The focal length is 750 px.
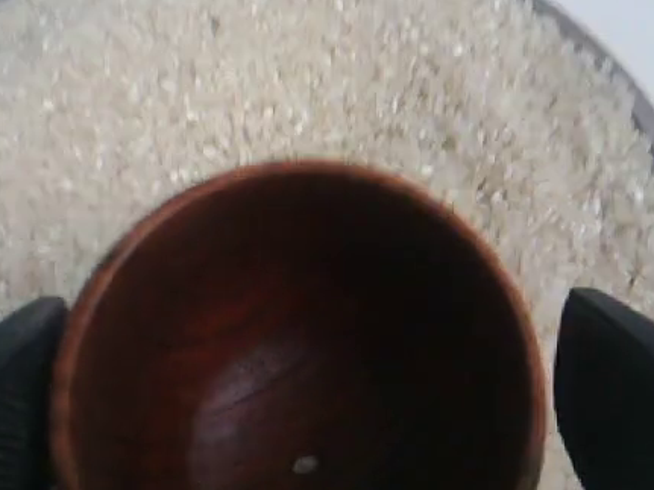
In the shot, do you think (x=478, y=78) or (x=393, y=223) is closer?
(x=393, y=223)

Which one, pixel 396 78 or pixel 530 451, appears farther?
pixel 396 78

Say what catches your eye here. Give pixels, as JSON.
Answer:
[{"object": "cup", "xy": [307, 411]}]

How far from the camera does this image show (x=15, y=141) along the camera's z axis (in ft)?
0.627

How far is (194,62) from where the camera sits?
0.682 feet

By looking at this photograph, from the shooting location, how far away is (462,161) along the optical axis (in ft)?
0.660

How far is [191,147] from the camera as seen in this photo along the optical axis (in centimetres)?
20.3

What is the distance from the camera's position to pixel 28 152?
0.191 m

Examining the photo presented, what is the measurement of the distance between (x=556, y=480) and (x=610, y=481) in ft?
0.205

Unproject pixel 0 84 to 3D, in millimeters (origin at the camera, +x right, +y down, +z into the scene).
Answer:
(-88, -44, 199)

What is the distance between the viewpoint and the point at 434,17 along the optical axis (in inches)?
8.33

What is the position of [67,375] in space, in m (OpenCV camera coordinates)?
(-0.035, 0.018, 0.103)

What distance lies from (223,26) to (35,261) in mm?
84

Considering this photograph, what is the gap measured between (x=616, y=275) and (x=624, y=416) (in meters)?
0.088

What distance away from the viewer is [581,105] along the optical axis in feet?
0.658

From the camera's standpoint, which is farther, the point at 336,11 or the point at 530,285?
the point at 336,11

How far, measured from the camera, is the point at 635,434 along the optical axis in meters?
0.099

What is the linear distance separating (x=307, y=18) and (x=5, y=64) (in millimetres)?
85
